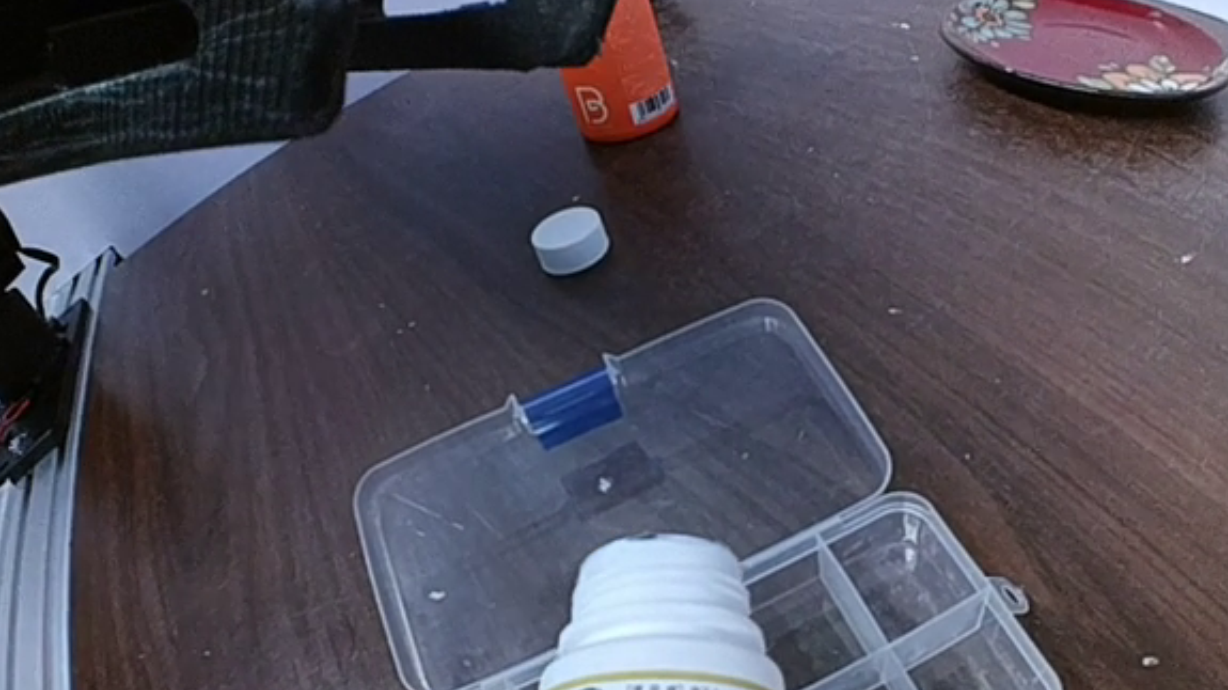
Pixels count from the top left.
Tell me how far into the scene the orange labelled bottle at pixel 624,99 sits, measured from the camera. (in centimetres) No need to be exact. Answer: 32 cm or so.
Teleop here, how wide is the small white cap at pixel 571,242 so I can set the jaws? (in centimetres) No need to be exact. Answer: I'd estimate 3 cm.
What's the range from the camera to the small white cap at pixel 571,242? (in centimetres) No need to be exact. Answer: It's roughly 27 cm from the lens.
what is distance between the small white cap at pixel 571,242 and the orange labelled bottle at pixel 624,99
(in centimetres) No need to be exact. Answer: Best guess: 10 cm.
